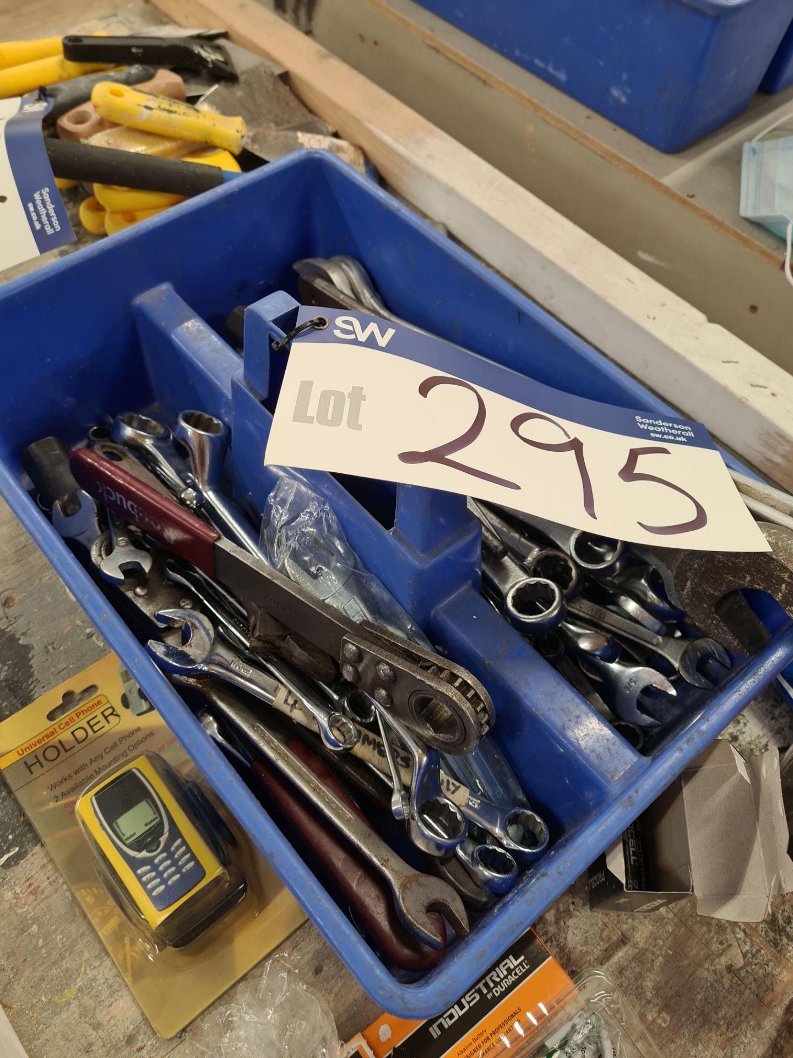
[request] Checking: how far is the white paper at 544,484 from my camera right now? Give it in m. Number only.
[reply] 0.440
[request] Pixel 419,768 is less than 0.9 m from camera, true? (Y/N)
[reply] Y
[request] What distance is the combination wrench at 359,837 from the camera at? Give it in m. Number only.
[reply] 0.451
